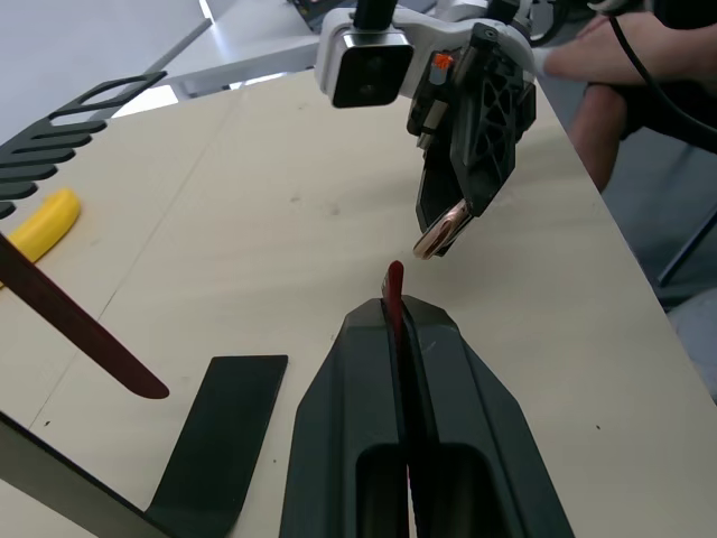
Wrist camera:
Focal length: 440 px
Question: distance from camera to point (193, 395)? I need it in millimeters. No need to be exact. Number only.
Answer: 283

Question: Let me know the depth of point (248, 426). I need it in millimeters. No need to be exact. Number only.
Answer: 252

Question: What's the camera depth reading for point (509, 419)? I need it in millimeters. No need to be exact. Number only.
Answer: 63

